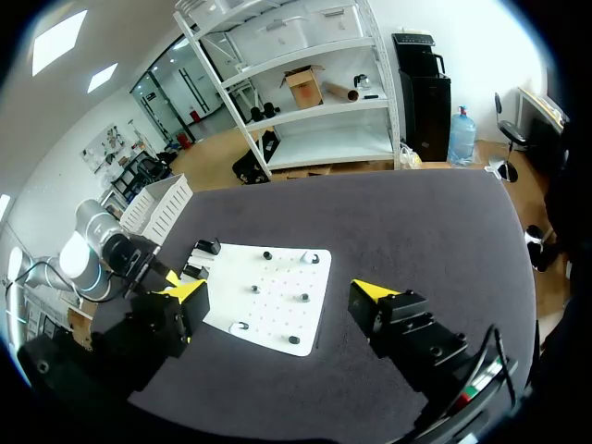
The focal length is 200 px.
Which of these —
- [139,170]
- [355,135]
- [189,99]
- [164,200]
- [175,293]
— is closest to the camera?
[175,293]

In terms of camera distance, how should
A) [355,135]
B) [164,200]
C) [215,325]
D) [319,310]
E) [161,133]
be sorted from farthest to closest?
[161,133] > [355,135] > [164,200] > [215,325] > [319,310]

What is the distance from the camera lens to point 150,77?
8.200 ft

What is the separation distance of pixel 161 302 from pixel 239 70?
1.586 metres

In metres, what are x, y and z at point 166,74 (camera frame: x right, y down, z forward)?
(-2.368, -2.850, 2.615)

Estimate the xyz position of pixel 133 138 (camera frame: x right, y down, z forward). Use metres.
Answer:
(-3.084, -1.588, 2.876)

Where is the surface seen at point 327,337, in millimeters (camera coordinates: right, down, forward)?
(55, 155, 211)

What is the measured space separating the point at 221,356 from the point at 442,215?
1.380 feet

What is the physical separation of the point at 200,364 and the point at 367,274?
0.303 m

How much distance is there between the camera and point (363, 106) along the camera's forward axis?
101.7 centimetres

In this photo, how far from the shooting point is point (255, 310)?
0.266m

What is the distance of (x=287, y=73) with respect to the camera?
106.8cm

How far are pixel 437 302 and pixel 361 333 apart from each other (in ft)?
0.365

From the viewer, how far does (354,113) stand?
151.4 centimetres

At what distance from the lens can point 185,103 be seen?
10.473 feet

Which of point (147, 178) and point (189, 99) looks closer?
point (147, 178)

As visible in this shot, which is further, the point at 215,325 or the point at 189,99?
the point at 189,99

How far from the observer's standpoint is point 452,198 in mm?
253

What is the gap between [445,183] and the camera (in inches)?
10.92

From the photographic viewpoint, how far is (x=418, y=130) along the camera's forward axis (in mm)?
1102

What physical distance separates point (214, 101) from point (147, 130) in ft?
5.331

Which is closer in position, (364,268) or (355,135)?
(364,268)

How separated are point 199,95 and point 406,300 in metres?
4.132
